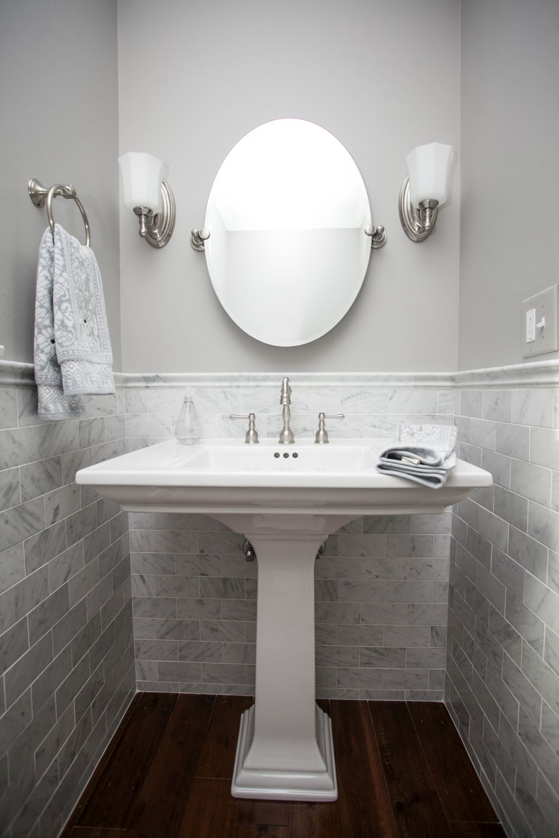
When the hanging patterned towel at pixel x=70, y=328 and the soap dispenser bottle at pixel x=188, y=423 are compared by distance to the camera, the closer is the hanging patterned towel.
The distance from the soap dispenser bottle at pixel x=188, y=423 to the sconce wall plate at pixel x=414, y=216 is seventy-nine centimetres.
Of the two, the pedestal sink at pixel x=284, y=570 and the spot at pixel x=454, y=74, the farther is the spot at pixel x=454, y=74.
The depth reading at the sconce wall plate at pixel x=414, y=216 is one hundred twenty-six centimetres.
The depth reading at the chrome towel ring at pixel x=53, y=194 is ninety-six centimetres.
